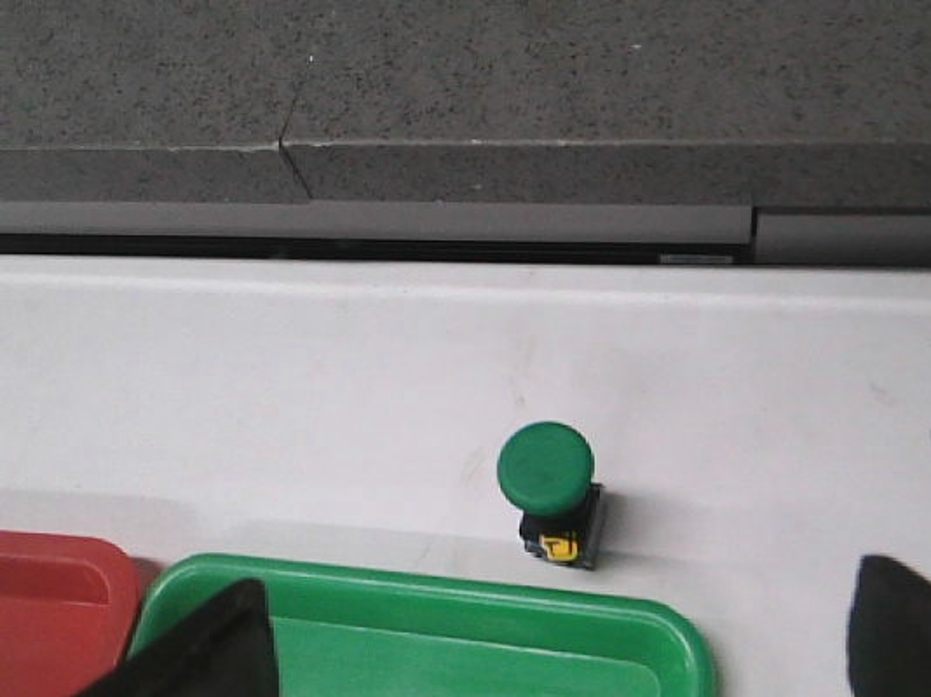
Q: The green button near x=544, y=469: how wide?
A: 37 mm.
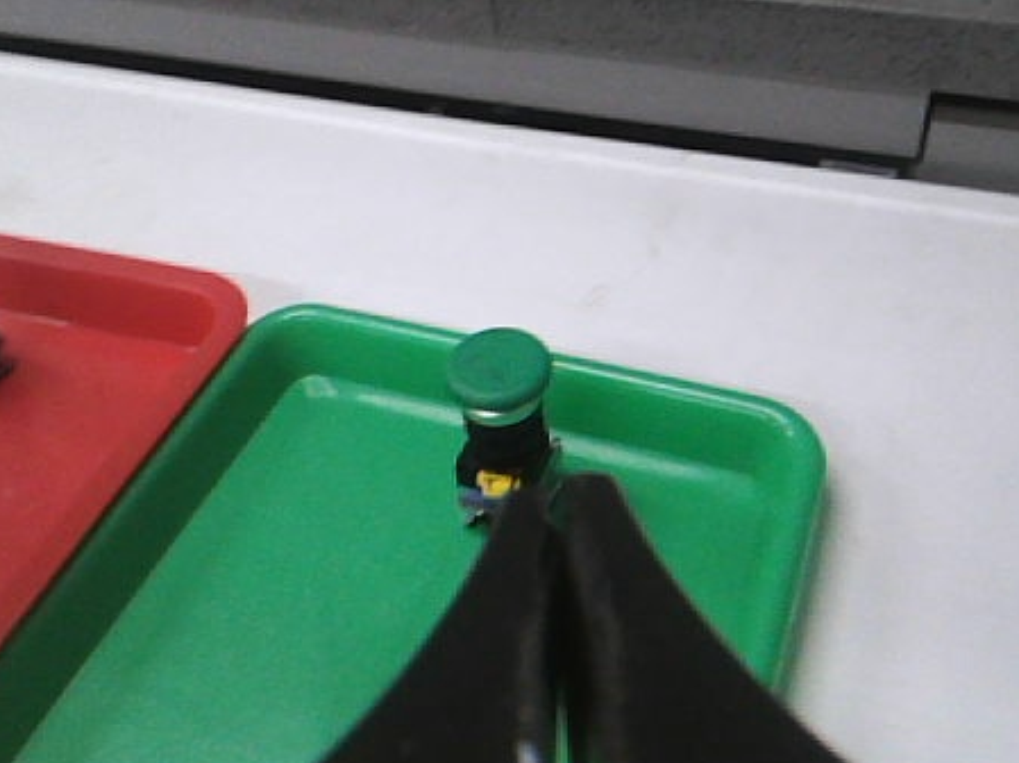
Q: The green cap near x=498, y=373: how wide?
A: 34 mm.
